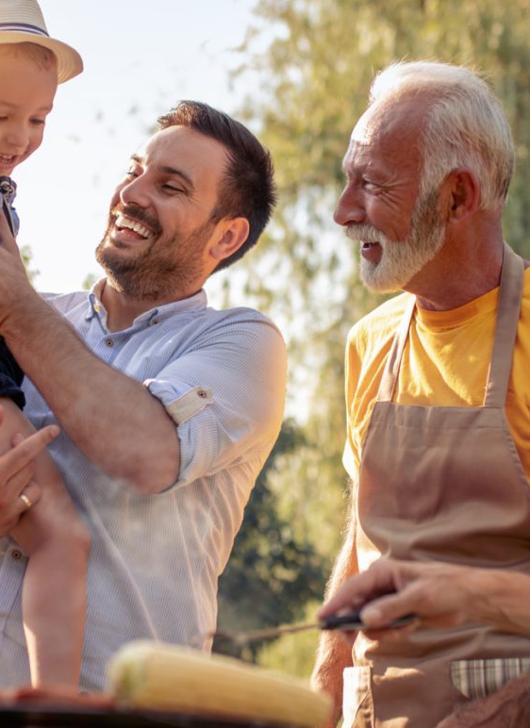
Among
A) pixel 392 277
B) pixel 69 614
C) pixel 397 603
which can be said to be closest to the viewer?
pixel 397 603

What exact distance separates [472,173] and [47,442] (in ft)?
4.06

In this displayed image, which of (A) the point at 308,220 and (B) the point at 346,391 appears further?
(A) the point at 308,220

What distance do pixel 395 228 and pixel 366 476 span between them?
59cm

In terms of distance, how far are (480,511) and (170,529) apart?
67 cm

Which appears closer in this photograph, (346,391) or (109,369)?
(109,369)

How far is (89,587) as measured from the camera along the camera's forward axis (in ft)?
8.44

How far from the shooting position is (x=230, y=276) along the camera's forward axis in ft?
29.7

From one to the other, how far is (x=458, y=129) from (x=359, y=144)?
0.25 m

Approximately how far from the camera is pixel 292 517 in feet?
29.3

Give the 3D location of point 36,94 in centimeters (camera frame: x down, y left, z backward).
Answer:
(-61, 52, -283)

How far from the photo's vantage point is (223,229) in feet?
10.5

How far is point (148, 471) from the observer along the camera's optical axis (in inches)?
98.8

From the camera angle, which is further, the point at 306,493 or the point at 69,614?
the point at 306,493

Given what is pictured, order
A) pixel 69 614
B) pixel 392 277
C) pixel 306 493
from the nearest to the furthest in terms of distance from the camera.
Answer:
1. pixel 69 614
2. pixel 392 277
3. pixel 306 493

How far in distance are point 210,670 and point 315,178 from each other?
8.06m

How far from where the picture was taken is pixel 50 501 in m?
2.53

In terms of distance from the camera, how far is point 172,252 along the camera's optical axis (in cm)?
306

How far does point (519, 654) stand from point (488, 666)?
0.07m

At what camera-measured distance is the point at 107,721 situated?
1.40m

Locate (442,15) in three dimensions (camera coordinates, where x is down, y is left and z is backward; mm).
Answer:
(-2539, -1295, -9091)

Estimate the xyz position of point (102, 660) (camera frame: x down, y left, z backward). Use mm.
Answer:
(608, 333, -2533)

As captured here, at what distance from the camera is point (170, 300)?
3059 millimetres
